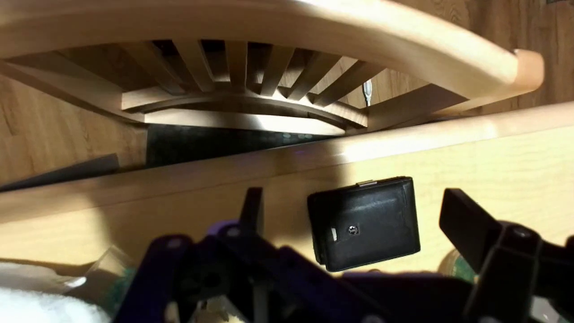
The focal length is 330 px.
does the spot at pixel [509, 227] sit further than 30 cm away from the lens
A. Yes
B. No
B
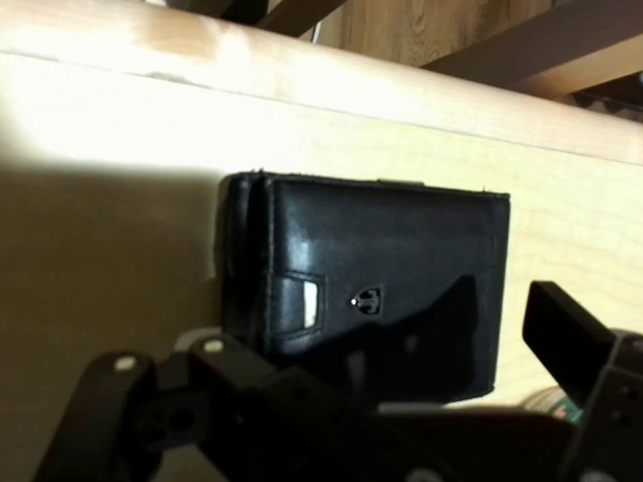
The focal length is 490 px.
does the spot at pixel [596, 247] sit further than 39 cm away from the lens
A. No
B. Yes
A
